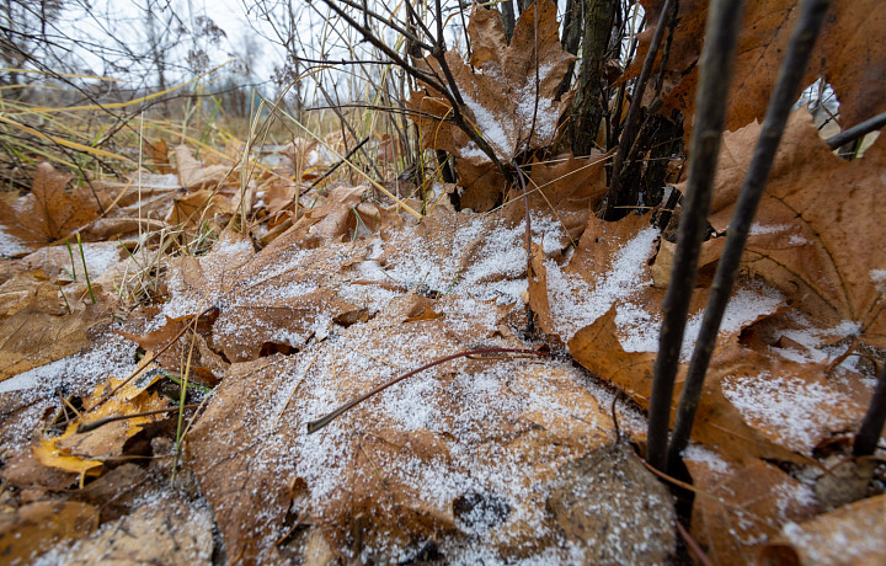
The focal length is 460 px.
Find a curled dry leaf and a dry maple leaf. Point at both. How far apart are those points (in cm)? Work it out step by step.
Curled dry leaf: pixel (814, 227), depth ≈ 19.2 cm
Dry maple leaf: pixel (736, 374), depth ≈ 17.8 cm
Difference in the image plane ≈ 7.2 cm
Depth difference = 19.2 - 17.8 = 1.4 cm
Straight-line distance = sqrt(difference in the image plane^2 + depth difference^2) = sqrt(7.2^2 + 1.4^2) = 7.3 cm
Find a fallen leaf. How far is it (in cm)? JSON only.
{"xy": [103, 436], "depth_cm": 19.0}
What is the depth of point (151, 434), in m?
0.195
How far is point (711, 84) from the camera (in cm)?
10.7
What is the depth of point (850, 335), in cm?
18.8
